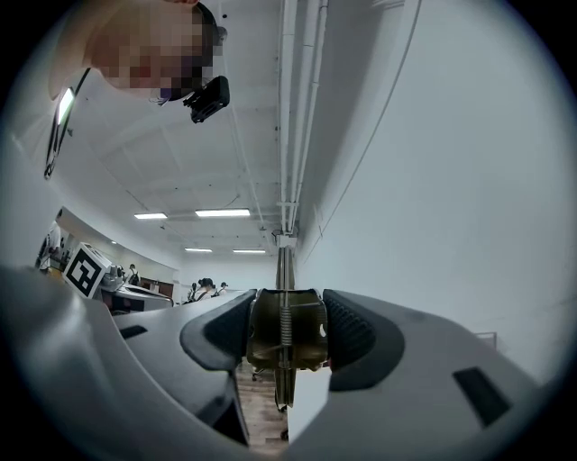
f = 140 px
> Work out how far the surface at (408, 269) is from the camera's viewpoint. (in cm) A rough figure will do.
Maybe 51 cm.
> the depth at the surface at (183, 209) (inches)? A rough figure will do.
The camera is 149 in from the surface at (183, 209).
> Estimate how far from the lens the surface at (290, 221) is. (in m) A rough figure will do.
3.01 m or so.
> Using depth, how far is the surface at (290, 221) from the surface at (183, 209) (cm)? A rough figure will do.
Somewhere around 359 cm.
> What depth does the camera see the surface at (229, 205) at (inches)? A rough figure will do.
Around 149 in.
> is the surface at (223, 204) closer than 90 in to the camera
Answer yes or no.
No
